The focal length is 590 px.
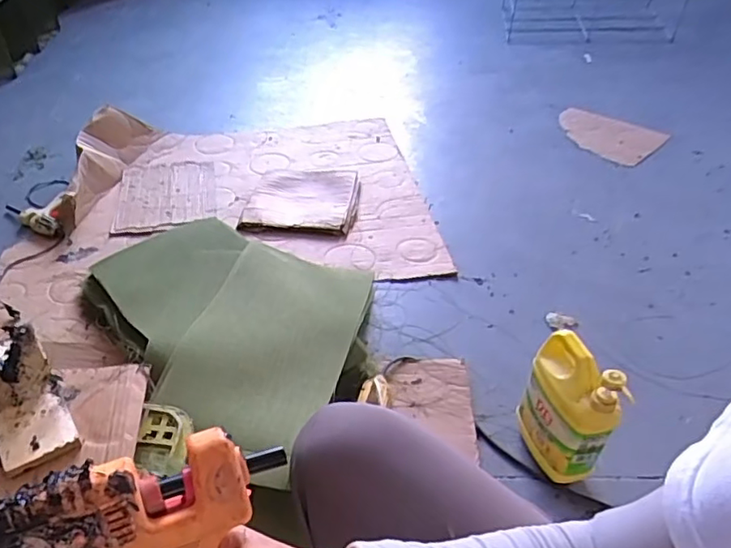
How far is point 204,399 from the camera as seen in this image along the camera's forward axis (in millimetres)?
928

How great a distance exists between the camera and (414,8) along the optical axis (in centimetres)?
260.6

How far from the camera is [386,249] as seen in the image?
1409 millimetres

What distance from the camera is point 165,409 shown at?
0.657 meters

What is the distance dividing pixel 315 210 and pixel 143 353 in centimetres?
62.4

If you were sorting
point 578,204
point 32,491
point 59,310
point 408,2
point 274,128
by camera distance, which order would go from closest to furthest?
1. point 32,491
2. point 59,310
3. point 578,204
4. point 274,128
5. point 408,2

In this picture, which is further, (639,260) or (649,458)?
(639,260)

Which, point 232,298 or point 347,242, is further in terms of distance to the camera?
point 347,242

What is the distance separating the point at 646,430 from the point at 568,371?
0.270m

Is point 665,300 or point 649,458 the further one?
point 665,300

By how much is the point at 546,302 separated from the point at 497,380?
25.9 centimetres

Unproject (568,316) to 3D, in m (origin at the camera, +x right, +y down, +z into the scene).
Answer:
(0.392, 0.092, 1.262)

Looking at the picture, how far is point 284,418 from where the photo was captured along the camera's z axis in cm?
93.9

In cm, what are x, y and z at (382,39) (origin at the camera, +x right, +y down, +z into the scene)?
(4.1, -88.9, 241.3)

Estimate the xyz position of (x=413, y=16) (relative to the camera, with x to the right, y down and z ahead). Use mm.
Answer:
(163, -1016, 2546)

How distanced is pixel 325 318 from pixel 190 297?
27.5cm

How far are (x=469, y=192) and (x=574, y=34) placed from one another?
1.186 metres

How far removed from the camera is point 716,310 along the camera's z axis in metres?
1.298

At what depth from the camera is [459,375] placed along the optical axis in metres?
1.111

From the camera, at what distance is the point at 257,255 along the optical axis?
123.9 centimetres

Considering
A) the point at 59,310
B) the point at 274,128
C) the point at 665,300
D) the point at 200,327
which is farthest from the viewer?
the point at 274,128

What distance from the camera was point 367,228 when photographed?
1468mm

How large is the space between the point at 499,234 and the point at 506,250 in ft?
0.172
